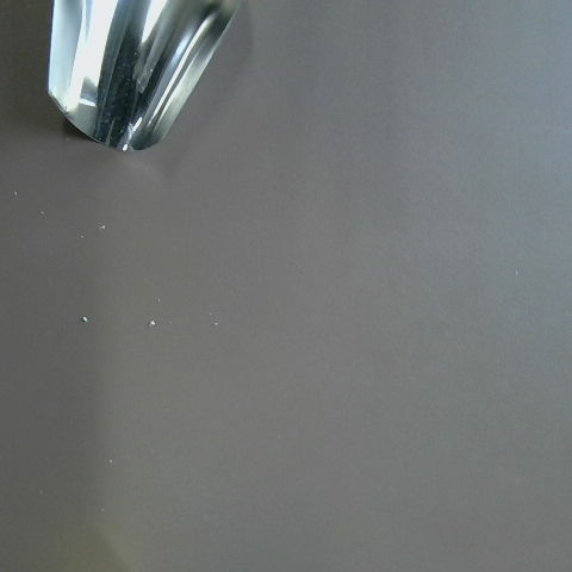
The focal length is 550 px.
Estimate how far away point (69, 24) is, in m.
0.288
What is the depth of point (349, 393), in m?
0.337
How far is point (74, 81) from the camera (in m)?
0.296
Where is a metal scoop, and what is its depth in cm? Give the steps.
Location: (135, 61)
Opposite edges: (48, 75), (201, 75)
Size in pixels = 201 - 48 = 153 px
Physical size ~ 8.2 cm
Depth = focal length * physical size / size in pixels = 550 * 8.2 / 153 = 29.5 cm
